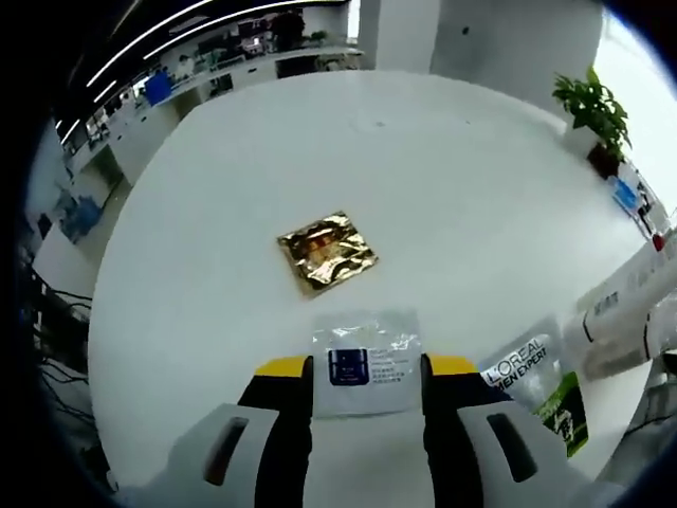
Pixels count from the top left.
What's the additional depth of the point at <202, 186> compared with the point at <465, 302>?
approximately 67 mm
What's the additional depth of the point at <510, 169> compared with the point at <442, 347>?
approximately 131 mm
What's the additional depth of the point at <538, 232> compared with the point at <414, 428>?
approximately 92 mm
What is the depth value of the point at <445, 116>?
approximately 356 mm
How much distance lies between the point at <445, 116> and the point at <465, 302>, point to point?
approximately 386 mm
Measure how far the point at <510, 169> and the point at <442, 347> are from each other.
approximately 296 mm
